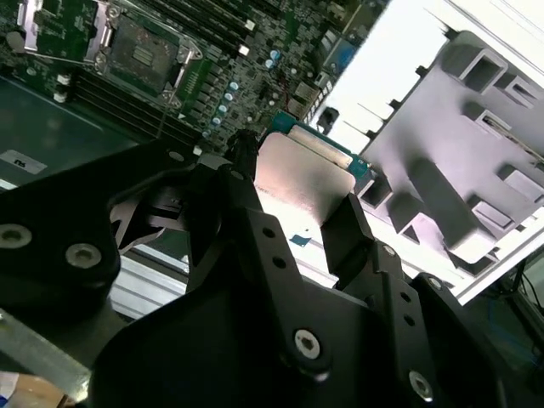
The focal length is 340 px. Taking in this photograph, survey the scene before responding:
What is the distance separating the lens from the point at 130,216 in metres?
0.10

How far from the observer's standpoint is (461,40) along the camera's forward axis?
315 millimetres

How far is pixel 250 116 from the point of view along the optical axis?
0.35 m

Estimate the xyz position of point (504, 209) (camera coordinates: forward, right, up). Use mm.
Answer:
(400, 280, -10)

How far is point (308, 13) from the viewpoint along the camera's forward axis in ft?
0.99

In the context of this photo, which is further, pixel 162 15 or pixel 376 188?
pixel 376 188

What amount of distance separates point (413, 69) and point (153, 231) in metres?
0.33

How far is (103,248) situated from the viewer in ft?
0.22

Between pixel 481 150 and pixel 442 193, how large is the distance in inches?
3.56

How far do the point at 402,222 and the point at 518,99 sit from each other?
16.4 cm

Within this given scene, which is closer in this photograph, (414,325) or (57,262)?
(57,262)

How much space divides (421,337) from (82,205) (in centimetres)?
8.6

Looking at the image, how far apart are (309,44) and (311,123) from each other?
15.3 centimetres

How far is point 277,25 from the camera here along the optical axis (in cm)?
31.0

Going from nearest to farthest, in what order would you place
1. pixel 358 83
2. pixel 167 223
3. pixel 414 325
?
pixel 414 325 → pixel 167 223 → pixel 358 83

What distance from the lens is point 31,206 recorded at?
6.7 cm

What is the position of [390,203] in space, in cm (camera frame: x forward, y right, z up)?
(41.2, 14.7, -0.3)

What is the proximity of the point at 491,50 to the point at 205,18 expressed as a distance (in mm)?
258

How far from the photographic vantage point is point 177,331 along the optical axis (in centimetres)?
6.2

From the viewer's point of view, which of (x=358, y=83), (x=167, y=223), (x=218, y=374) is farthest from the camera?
(x=358, y=83)

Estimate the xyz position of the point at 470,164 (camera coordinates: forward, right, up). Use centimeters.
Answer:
(37.7, 22.5, 4.2)

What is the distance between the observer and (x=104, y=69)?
33.7 cm

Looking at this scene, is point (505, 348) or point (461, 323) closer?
point (461, 323)
